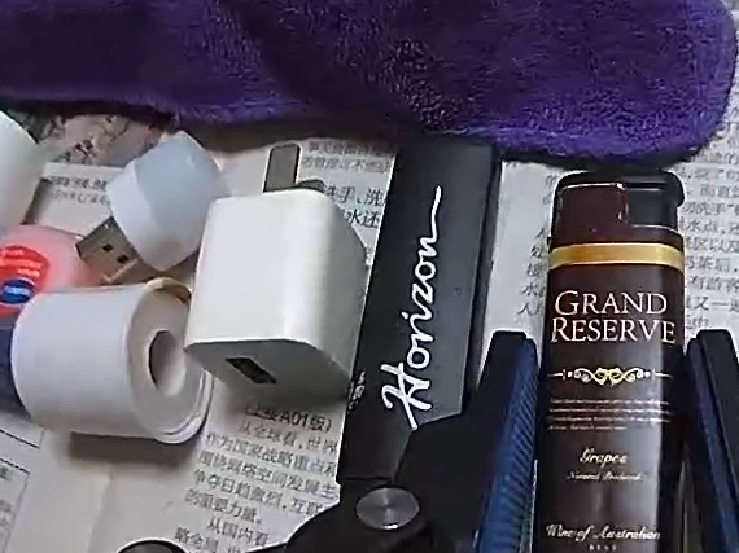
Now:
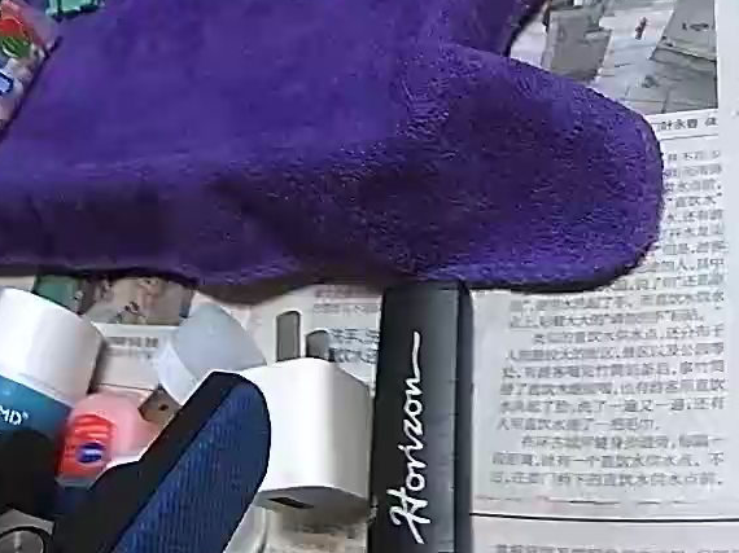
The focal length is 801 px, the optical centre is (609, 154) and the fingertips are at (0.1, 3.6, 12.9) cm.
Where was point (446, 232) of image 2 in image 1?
[486, 85]
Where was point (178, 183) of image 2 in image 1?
out of view
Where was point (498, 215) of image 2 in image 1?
[548, 77]
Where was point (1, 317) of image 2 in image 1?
out of view
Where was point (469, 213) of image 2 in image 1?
[517, 67]
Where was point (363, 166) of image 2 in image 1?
out of view
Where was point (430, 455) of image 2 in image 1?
[439, 328]
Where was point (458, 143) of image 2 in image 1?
out of view
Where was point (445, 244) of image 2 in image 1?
[482, 98]
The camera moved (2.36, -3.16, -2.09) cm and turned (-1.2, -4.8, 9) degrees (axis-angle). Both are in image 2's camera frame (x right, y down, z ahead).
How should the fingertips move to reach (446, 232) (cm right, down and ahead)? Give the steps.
Match in image 1: (486, 85)
Lens distortion: small
With the camera's turn undone = (486, 85) rotated by (1.2, 4.8, -9) degrees = (543, 84)
Shift in y = 84 − 232 = -148 px
Pixels from centre = 84 − 154 = -70 px
Depth = (focal length × move down − pixels from centre × move ahead) / shift = (801 × (-3.16) − (-70) × (-2.09)) / (-148) = (-2531.16 − 146.3) / (-148) = -2677.46 / (-148) = 18.1 cm
Right of the camera = (x − centre x) × depth / focal length = (446 − 609) × 18.1 / 801 = -3.7 cm
Down from the camera = (y − centre y) × depth / focal length = (232 − 154) × 18.1 / 801 = 1.8 cm
From the fingertips = (right, down, depth) − fingertips = (-3.7, 1.8, 18.1) − (0.1, 3.6, 12.9) = (-3.8, -1.8, 5.2) cm
Would the fingertips close on that exact spot? no
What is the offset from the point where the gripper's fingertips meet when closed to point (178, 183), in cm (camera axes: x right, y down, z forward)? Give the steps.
Match in image 1: out of view, so can't triangulate
Depth ≈ 17.8 cm
Right of the camera ≈ -10.7 cm
Down from the camera ≈ 0.7 cm
From the fingertips = (right, down, depth) − fingertips = (-10.7, 0.7, 17.8) − (0.1, 3.6, 12.9) = (-10.8, -2.9, 4.9) cm
Would the fingertips close on that exact spot? no
